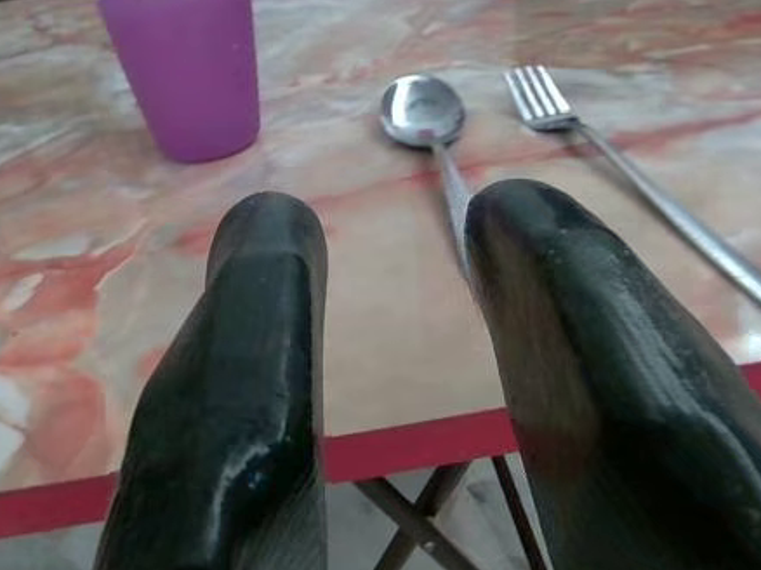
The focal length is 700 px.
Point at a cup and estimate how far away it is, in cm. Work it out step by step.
Position in the image: (205, 112)
Endpoints: (127, 78), (254, 55)
Size in pixels = √((254 − 127)² + (78 − 55)²) = 129 px
True size ≈ 5.8 cm
Distance = focal length × true size / size in pixels = 700 × 5.8 / 129 = 31.5 cm
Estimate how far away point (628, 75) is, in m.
0.385
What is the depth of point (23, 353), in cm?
24.2
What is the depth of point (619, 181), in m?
0.282
